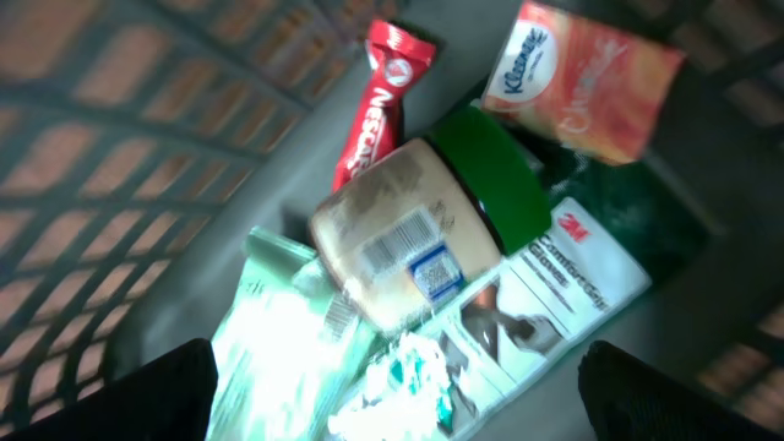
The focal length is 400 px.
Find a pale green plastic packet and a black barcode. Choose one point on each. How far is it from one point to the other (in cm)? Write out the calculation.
Pale green plastic packet: at (292, 338), depth ≈ 19.6 cm
Black barcode: at (401, 244), depth ≈ 14.8 cm
Offset in the image plane ≈ 7.2 cm
Depth offset = 19.6 - 14.8 = 4.8 cm
Total distance = √(offset in the image plane² + depth offset²) = √(7.2² + 4.8²) = 8.7 cm
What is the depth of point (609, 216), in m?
0.203
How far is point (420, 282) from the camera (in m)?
0.149
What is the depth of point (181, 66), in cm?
13.0
